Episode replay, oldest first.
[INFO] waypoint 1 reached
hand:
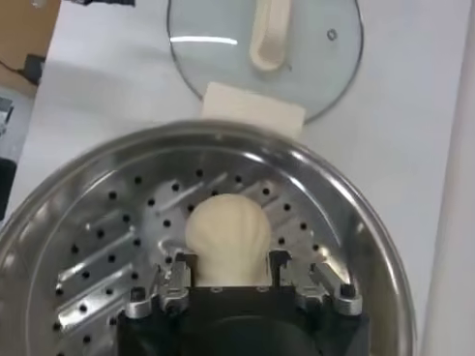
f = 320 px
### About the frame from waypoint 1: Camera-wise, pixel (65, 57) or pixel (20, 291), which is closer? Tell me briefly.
Pixel (20, 291).

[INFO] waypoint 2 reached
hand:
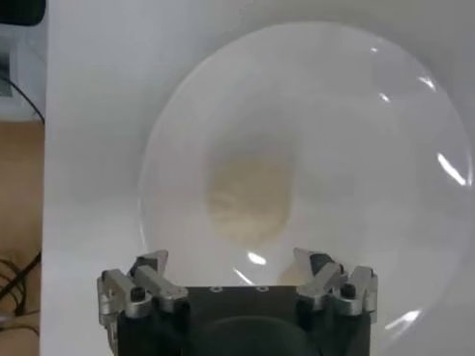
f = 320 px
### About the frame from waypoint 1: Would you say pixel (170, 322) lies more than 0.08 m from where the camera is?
yes

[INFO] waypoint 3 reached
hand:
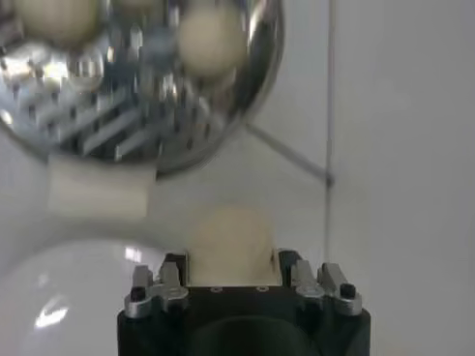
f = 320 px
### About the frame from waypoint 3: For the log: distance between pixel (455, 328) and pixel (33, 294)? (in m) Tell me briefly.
The distance is about 0.691 m.

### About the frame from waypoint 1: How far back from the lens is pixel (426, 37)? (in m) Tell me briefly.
About 0.505 m from the camera.

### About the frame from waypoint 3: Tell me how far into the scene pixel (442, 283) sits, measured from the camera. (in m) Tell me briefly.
Looks like 0.590 m.

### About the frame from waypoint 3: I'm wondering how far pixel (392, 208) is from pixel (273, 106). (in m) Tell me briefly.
My estimate is 0.277 m.

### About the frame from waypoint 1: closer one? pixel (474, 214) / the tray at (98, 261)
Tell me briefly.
The tray at (98, 261) is nearer.

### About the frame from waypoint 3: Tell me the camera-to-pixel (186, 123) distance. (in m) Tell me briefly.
0.344 m, roughly.

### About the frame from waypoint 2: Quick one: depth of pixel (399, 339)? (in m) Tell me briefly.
Looks like 0.321 m.

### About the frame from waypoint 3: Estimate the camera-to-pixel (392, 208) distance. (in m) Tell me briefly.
Depth: 0.580 m.

